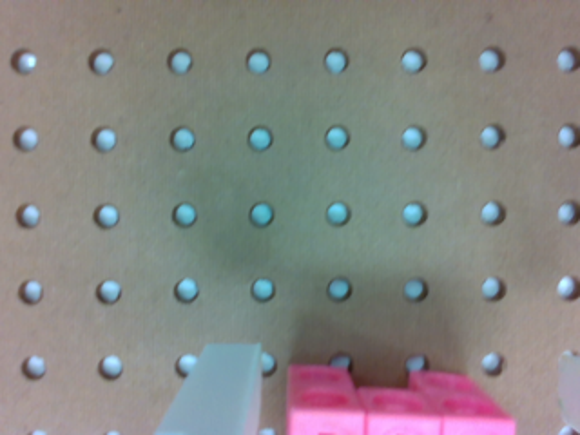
Input: How much distance lies between the spot at pixel (528, 296) and the pink block @ (397, 403), point to point? Use centimeters. Round it.
Output: Approximately 6 centimetres
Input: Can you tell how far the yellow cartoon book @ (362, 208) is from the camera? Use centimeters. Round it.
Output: Not visible
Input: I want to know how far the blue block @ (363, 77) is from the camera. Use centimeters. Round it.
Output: Not in the image
